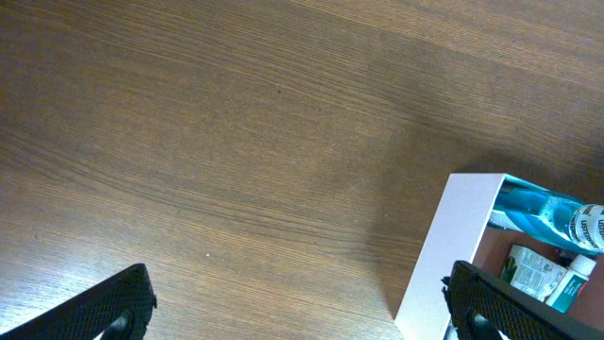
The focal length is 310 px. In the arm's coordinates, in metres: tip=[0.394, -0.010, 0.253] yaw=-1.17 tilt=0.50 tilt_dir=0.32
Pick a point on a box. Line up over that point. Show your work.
Box: pixel (460, 239)
Where the gripper would land: (292, 209)
Offset right in the picture ≈ 0.163 m
Offset up in the picture ≈ -0.023 m
Picture right, in the arm's axes = (cos(yaw), sin(yaw)) = (cos(-1.17), sin(-1.17)) = (0.390, -0.921)
Picture up, in the arm's axes = (-sin(yaw), cos(yaw)) = (0.921, 0.390)
Move = offset right × picture right + offset up × picture up = 0.163 × (0.390, -0.921) + (-0.023) × (0.921, 0.390) = (0.042, -0.159) m
New position = tip + move = (0.394, -0.010) + (0.042, -0.159) = (0.436, -0.169) m
Length of the move = √(0.042² + (-0.159)²) = 0.164 m
Lined up before the move (within 0.02 m)? 0.164 ≥ 0.02, so no
